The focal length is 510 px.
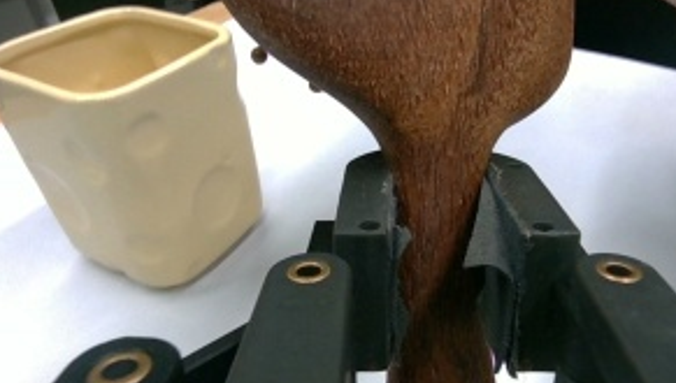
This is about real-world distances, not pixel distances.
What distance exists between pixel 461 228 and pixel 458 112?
22mm

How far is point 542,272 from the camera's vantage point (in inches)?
2.96

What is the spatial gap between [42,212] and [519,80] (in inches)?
12.34

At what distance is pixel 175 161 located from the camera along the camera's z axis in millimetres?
226

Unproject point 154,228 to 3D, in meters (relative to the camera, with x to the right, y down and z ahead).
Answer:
(-0.080, 0.017, 0.234)

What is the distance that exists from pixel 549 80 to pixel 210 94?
16.6 centimetres

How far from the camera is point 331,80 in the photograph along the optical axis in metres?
0.099

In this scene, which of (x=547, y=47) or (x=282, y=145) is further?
(x=282, y=145)

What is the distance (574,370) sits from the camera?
0.073 meters

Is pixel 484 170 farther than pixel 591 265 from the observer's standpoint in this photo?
Yes

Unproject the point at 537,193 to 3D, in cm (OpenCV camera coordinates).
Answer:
(3.6, 0.0, 8.8)

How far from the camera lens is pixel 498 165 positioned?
100 mm

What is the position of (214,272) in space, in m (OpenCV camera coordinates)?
(-0.064, 0.043, 0.275)

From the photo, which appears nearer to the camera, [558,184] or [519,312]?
[519,312]

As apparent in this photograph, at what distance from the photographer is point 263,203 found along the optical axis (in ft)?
1.043

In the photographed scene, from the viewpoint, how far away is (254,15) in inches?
3.80

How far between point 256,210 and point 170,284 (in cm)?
6.0

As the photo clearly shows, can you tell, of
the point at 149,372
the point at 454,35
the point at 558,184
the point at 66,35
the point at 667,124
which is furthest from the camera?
the point at 667,124

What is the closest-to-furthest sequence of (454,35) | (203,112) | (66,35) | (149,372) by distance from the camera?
1. (149,372)
2. (454,35)
3. (203,112)
4. (66,35)

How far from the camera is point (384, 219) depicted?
83mm

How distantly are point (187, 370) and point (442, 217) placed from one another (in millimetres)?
51

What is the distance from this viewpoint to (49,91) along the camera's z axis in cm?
20.2

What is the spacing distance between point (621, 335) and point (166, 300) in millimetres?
240
